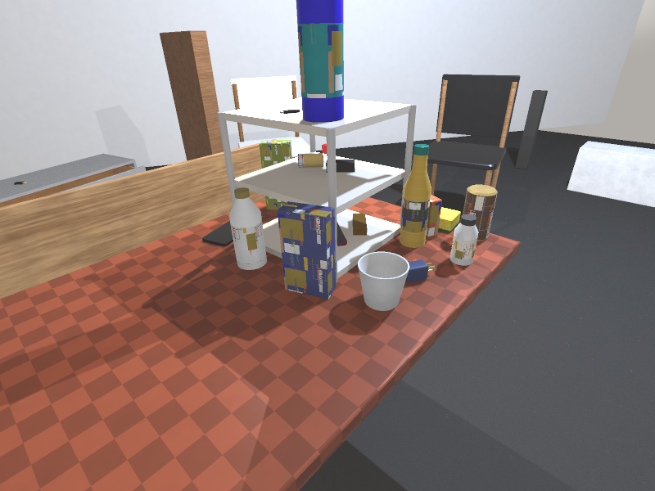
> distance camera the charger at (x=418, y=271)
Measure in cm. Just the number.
73.0
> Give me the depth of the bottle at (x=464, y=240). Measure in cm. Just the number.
76.3
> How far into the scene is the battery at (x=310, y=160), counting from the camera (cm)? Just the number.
87.7
